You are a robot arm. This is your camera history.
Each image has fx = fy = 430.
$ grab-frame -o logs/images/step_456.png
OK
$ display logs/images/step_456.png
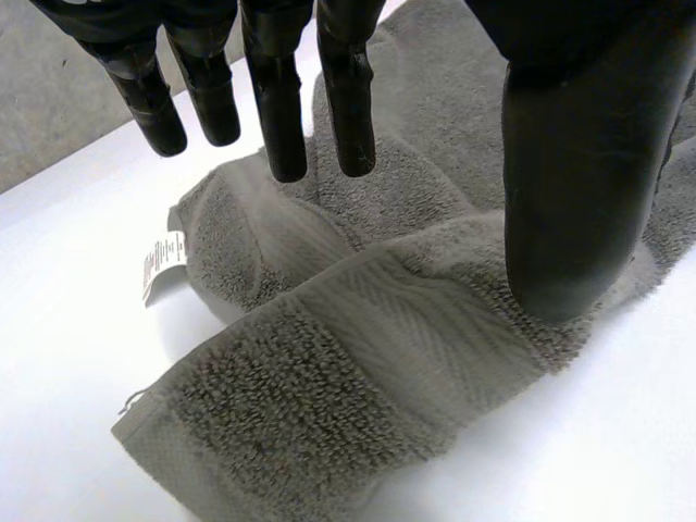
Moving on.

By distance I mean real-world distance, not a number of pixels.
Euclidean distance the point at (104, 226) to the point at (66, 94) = 269 mm
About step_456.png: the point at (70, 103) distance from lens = 579 mm
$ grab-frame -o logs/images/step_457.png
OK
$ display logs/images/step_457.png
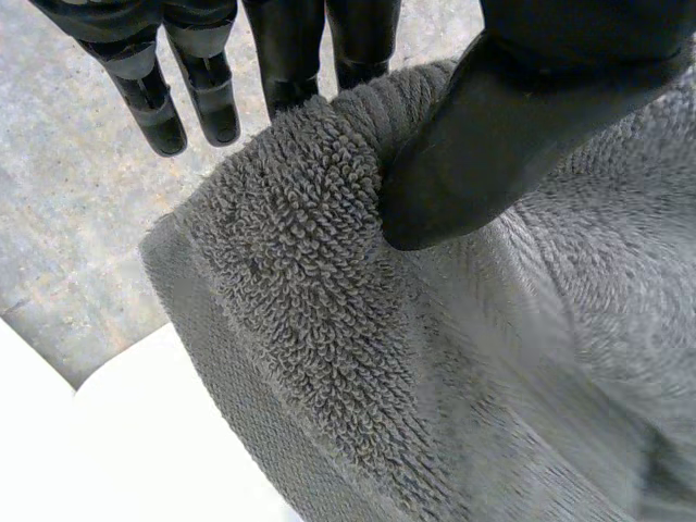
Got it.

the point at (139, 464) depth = 407 mm
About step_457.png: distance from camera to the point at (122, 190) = 583 mm
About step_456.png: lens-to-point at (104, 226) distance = 437 mm
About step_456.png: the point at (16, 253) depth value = 450 mm
